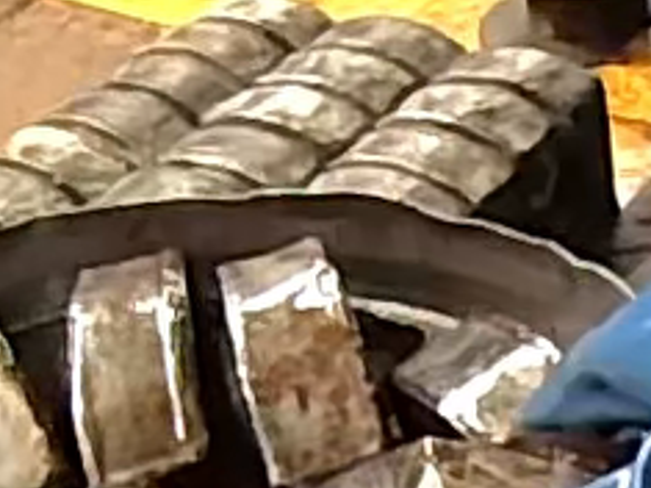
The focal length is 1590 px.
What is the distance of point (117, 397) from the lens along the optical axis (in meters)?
0.754

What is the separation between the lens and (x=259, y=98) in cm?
141.0

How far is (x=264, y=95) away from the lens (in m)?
1.410

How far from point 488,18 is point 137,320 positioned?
105.1cm

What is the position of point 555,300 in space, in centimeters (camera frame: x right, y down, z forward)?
(11.7, 2.9, 80.1)

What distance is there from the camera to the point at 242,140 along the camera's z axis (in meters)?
1.368

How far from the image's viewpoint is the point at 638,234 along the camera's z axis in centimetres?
138.1

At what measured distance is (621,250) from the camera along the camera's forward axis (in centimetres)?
137.8

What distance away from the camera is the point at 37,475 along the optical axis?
74.7 cm

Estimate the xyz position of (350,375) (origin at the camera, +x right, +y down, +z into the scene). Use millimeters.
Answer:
(12, 60, 733)

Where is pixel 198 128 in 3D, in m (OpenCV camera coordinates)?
(-0.111, -0.101, 1.406)

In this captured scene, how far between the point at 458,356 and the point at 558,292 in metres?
0.089

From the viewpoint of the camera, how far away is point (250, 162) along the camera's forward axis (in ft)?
4.400

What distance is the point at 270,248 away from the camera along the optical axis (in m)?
0.850

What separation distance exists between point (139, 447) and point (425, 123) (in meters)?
0.645
